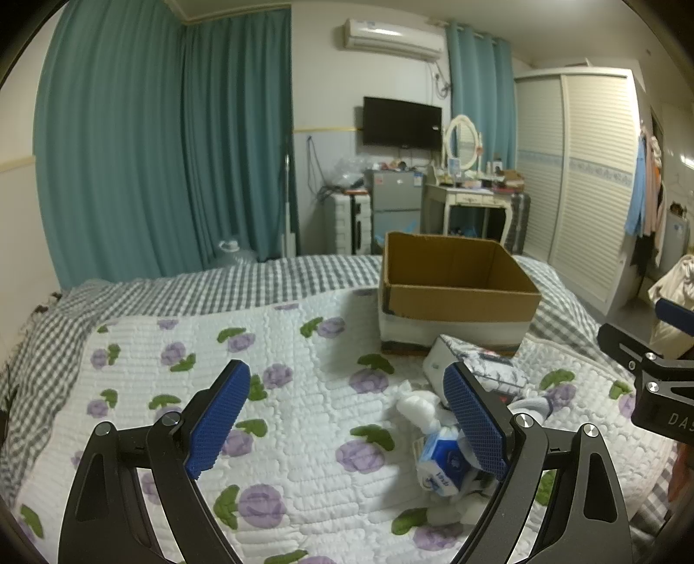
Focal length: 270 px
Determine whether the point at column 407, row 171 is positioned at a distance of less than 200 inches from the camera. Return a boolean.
True
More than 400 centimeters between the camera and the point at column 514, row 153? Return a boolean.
False
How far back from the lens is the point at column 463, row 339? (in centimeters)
32.6 centimeters
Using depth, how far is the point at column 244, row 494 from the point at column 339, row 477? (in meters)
0.093 meters
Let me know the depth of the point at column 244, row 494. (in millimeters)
183 millimeters
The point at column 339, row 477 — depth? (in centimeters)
20.9 centimeters
